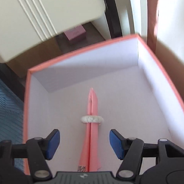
1. Of the two, the chair @ column 5, row 18 and the spot at column 37, row 33, which is closest to the camera?
The chair @ column 5, row 18.
2. Of the two, the pink box @ column 176, row 95 and the spot at column 66, row 154, which is closest to the camera?
The pink box @ column 176, row 95.
3. Of the two, the spot at column 9, row 147 and the spot at column 10, row 97, which is closest to the camera?
The spot at column 9, row 147.
4. Of the two, the spot at column 29, row 87 and the spot at column 59, row 77, which is closest to the camera?
The spot at column 29, row 87.
